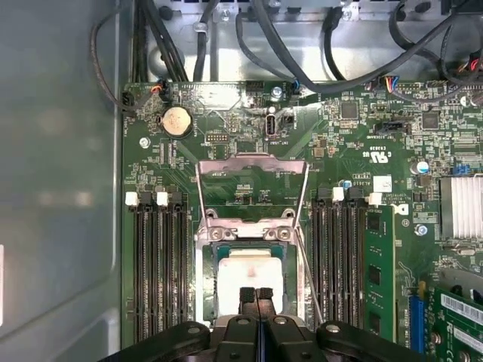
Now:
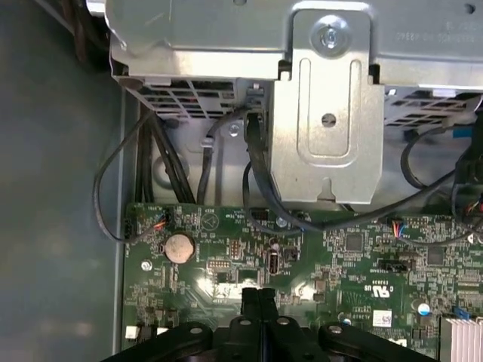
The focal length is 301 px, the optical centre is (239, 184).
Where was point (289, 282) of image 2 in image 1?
[287, 151]
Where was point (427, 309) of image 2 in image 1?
[426, 168]
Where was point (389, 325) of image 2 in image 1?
[389, 190]
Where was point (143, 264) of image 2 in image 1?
[142, 140]
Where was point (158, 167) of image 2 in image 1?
[153, 55]
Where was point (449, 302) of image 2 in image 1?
[447, 165]
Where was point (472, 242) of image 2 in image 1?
[464, 105]
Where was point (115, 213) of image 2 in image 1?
[113, 85]
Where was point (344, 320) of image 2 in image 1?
[345, 184]
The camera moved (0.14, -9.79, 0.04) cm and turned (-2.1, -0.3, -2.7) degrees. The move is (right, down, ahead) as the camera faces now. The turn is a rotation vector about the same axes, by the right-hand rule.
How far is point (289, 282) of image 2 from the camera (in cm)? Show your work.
Same point in image 1: (287, 151)
Lens distortion: small
Corrected for the turn = (287, 151) rotated by (2.1, 0.3, 2.7) degrees = (291, 142)
Disparity in y = 142 - 282 = -140 px
Pixels from centre = 142 - 184 = -42 px
Depth = (focal length · move down - pixels from centre · move ahead) / disparity = (301 · (-9.79) - (-42) · 0.04) / (-140) = (-2946.79 - (-1.68)) / (-140) = -2945.11 / (-140) = 21.0 cm
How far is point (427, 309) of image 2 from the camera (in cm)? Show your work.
Same point in image 1: (426, 168)
Lens distortion: small
Corrected for the turn = (426, 168) rotated by (2.1, 0.3, 2.7) degrees = (429, 166)
Disparity in y = 166 - 309 = -143 px
Pixels from centre = 166 - 184 = -18 px
Depth = (focal length · move down - pixels from centre · move ahead) / disparity = (301 · (-9.79) - (-18) · 0.04) / (-143) = (-2946.79 - (-0.72)) / (-143) = -2946.07 / (-143) = 20.6 cm
